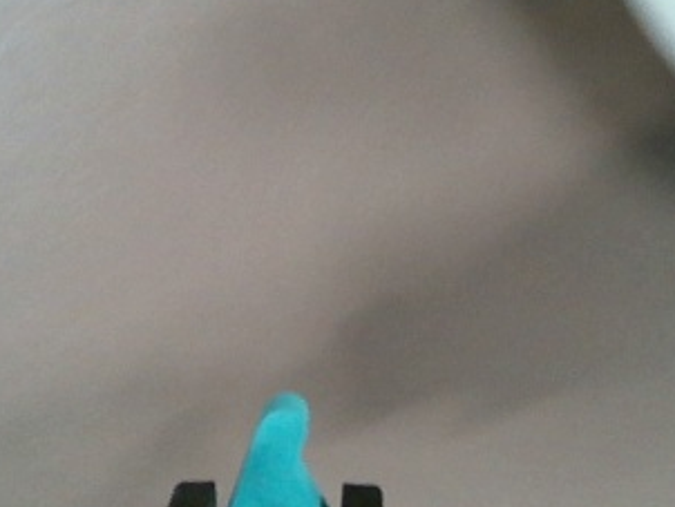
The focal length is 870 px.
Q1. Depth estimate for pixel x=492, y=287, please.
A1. 0.205 meters

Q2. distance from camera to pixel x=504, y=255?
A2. 0.203 meters

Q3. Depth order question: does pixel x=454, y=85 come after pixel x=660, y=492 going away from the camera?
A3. No

